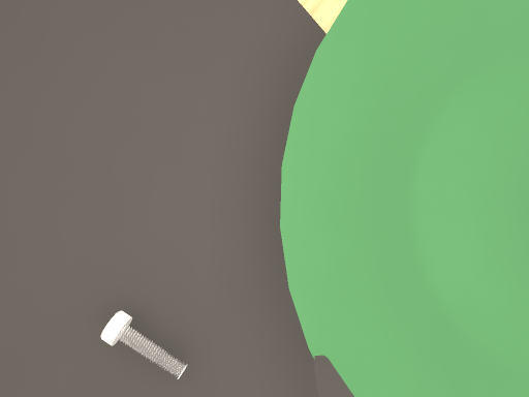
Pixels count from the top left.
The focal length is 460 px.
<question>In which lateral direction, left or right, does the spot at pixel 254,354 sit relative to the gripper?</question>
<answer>Right</answer>
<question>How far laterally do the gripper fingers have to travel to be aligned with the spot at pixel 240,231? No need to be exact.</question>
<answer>Right by 3 cm</answer>
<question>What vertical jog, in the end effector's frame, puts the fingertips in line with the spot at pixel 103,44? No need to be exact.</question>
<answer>Up by 8 cm</answer>
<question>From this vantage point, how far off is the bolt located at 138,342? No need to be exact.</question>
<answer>16 cm</answer>
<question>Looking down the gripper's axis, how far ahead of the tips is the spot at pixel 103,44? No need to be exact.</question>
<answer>8 cm</answer>
